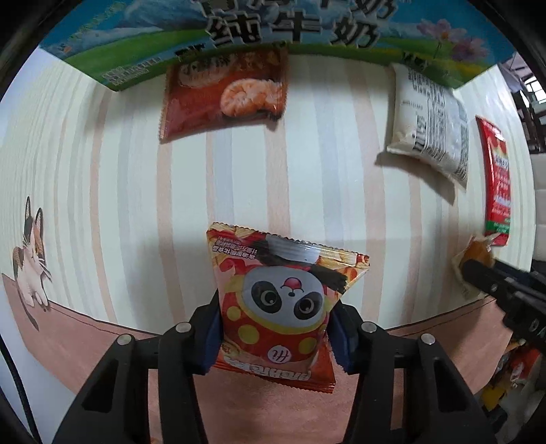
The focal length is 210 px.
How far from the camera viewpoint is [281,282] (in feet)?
0.28

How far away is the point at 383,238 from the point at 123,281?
238mm

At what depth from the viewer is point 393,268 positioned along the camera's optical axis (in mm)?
157

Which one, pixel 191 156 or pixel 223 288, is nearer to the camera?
pixel 223 288

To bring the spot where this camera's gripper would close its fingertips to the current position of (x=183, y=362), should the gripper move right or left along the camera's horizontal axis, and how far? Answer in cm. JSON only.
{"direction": "left", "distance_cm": 3.2}

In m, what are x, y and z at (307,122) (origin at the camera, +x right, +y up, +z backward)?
(0.026, 0.082, -0.141)

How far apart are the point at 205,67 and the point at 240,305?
189mm

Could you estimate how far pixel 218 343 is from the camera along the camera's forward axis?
0.277ft

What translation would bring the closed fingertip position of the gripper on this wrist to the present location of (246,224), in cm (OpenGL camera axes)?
(-2.0, 4.0, -2.4)

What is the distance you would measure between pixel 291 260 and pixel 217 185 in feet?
0.30

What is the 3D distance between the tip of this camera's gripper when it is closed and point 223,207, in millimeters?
69

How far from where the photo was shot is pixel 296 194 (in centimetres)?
15.0

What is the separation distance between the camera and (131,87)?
140 mm

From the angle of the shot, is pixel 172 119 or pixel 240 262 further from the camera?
pixel 172 119

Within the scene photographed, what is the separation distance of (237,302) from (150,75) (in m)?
0.21

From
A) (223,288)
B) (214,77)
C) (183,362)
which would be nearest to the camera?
(183,362)

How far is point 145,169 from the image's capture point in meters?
0.15

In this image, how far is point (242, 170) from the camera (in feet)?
0.48

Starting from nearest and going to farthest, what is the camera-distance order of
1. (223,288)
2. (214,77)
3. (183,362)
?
(183,362), (223,288), (214,77)

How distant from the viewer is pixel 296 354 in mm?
86

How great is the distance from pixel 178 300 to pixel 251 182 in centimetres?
11.6

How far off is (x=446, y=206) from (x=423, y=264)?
0.201ft

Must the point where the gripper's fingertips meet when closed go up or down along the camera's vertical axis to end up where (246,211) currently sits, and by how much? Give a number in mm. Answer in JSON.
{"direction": "up", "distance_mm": 50}

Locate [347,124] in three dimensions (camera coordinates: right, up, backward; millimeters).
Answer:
(57, 83, -140)

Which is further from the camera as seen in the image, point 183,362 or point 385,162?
point 385,162

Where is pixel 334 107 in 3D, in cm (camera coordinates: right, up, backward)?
(4.7, 9.7, -13.9)

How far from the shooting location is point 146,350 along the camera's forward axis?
0.07 meters
